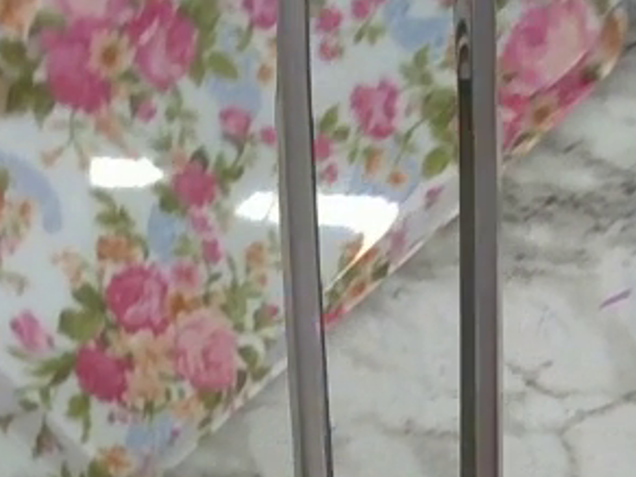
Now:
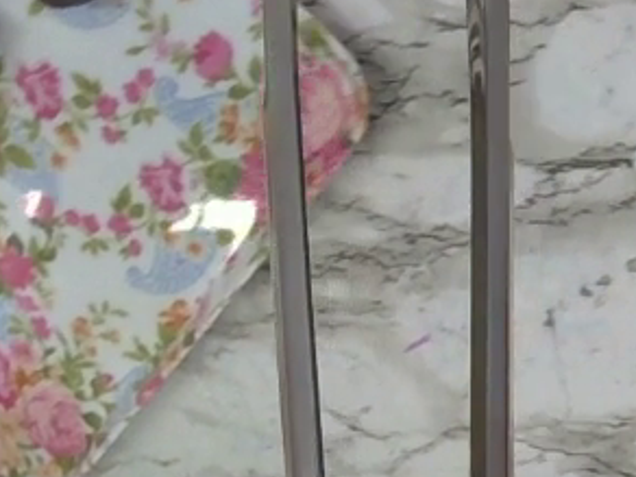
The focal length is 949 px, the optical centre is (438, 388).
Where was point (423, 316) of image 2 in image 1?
[626, 271]
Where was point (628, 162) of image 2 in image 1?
out of view
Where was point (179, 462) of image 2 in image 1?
[333, 407]
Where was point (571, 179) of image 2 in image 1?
out of view
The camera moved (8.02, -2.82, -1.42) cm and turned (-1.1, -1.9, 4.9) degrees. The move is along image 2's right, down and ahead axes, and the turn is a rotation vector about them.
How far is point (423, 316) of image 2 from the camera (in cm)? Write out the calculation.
Same point in image 1: (626, 271)
Lens distortion: small
Without the rotation = (626, 271) rotated by (1.1, 1.9, -4.9) degrees = (648, 234)
Disparity in x = 648 − 423 = 225 px
Pixels from centre = 648 − 438 = 210 px
Depth = (focal length × move right − pixels from centre × move ahead) / disparity = (949 × 8.02 − 210 × (-1.42)) / 225 = (7610.98 − (-298.2)) / 225 = 7909.18 / 225 = 35.2 cm
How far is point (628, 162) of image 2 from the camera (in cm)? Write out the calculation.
Same point in image 1: out of view, so can't triangulate
Depth by eye ≈ 31.1 cm
